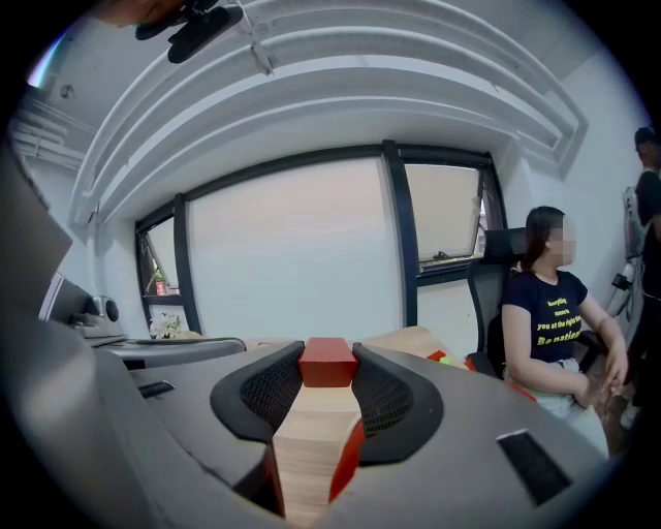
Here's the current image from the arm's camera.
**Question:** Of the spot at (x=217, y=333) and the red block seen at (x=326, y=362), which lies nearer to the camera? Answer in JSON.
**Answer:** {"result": "red block seen at (x=326, y=362)"}

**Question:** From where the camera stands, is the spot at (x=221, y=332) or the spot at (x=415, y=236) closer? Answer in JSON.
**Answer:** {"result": "spot at (x=415, y=236)"}

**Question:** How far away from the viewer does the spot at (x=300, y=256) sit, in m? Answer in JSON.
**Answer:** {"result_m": 0.971}

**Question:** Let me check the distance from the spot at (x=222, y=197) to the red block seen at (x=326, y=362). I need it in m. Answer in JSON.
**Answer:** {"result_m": 1.339}

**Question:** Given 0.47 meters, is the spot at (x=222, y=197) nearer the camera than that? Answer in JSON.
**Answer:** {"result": false}

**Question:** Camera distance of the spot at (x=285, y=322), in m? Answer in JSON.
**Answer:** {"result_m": 0.997}

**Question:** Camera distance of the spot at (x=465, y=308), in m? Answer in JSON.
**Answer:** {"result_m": 0.861}

